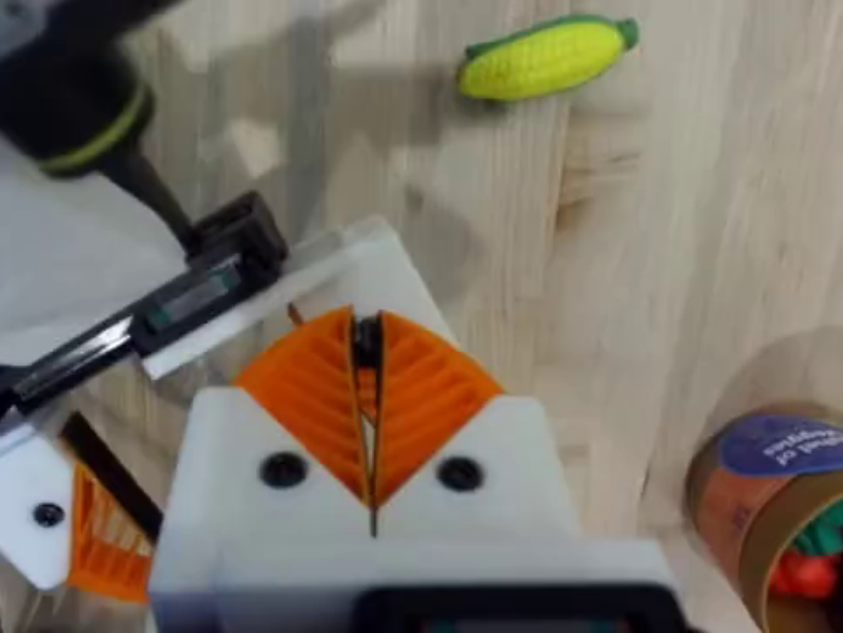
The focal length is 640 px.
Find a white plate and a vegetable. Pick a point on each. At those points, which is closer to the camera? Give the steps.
White plate: at (366, 264), depth ≈ 19.4 cm
Vegetable: at (550, 58), depth ≈ 32.4 cm
Compare the depths: 19.4 < 32.4
Closer to the camera: white plate
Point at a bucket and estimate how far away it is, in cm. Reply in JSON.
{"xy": [778, 502], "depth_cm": 36.0}
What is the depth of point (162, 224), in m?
0.18
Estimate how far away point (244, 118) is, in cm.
35.6
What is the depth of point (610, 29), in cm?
32.2
